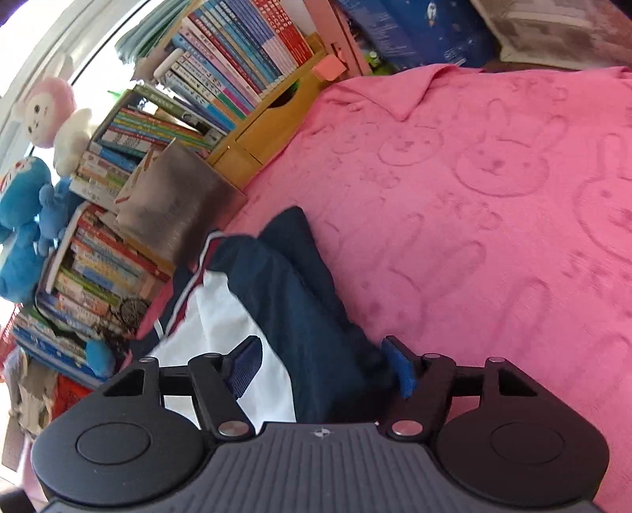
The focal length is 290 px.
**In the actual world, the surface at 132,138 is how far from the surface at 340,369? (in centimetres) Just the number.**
54.2

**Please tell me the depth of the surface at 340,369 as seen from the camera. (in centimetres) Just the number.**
15.2

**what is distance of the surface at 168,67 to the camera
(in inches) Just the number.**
14.7

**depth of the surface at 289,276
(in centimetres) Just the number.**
21.6

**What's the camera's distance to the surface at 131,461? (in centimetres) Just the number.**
3.6

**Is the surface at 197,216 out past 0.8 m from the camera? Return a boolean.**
false

